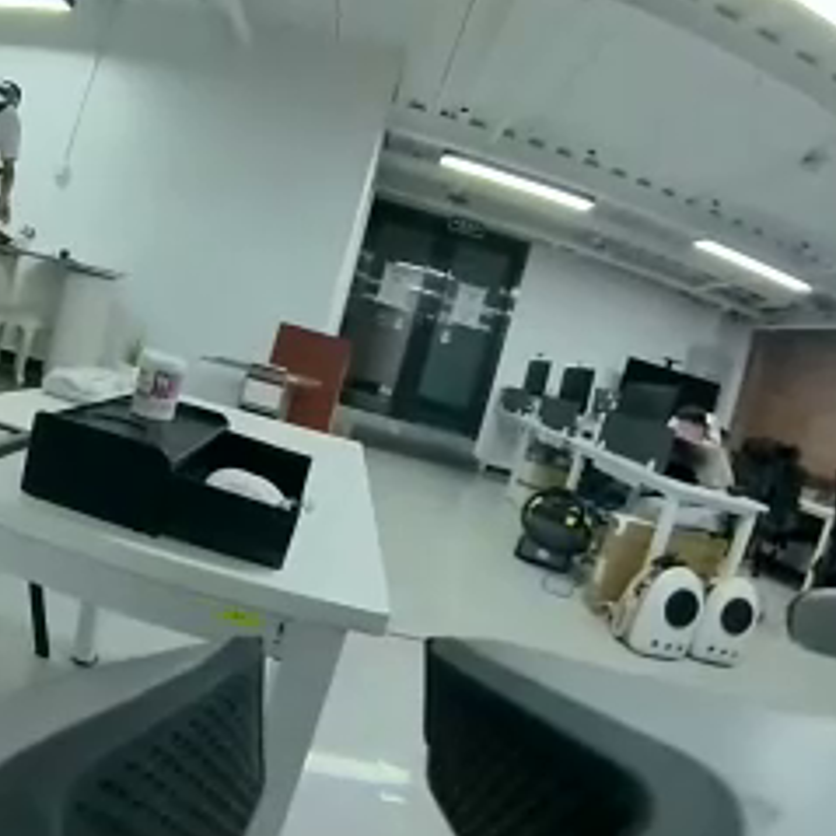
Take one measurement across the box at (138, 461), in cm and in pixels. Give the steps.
True size ≈ 27.9 cm
Edges: (33, 433), (300, 506)
Apparent size = √((300 − 33)² + (506 − 433)²) = 277 px
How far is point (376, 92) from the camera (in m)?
3.238
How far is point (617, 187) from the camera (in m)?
3.959
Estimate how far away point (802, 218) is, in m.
3.408
